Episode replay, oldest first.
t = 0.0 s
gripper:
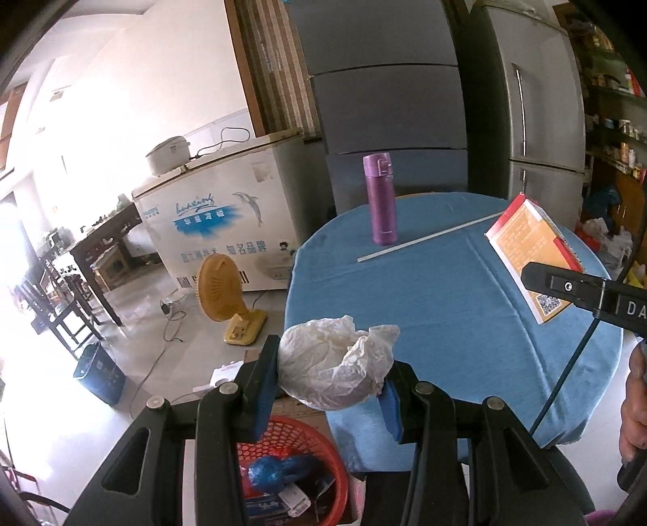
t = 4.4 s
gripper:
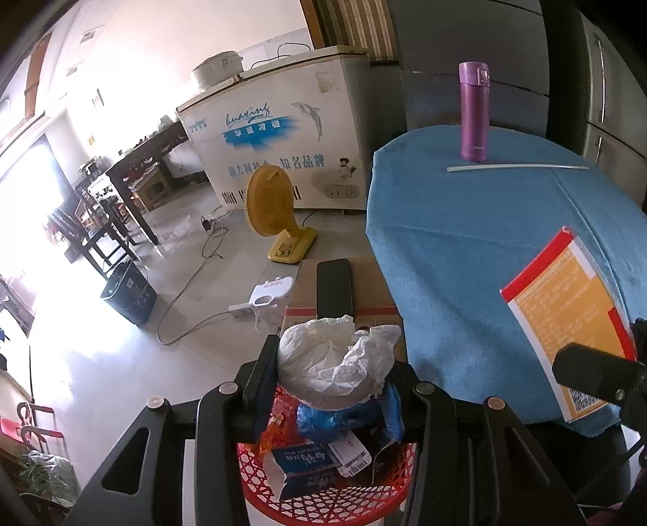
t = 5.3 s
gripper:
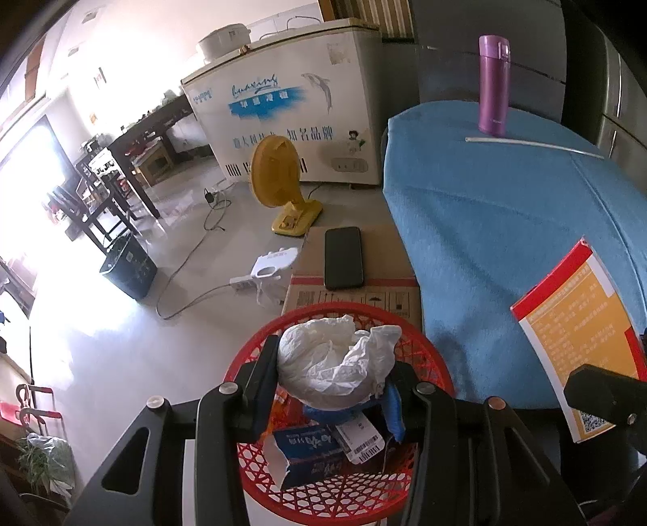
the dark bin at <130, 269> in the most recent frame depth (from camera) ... 106.2 centimeters.
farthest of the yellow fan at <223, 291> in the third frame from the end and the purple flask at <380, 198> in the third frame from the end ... The yellow fan.
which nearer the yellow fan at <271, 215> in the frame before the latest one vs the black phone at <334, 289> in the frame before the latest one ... The black phone.
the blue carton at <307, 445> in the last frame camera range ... 22.9 centimeters.
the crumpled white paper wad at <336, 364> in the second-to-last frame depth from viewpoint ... 9.2 centimeters.
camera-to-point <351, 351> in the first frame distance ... 8.9 centimeters.
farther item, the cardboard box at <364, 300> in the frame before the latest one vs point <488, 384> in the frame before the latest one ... The cardboard box at <364, 300> in the frame before the latest one.
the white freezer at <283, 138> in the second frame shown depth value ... 107.2 centimeters.
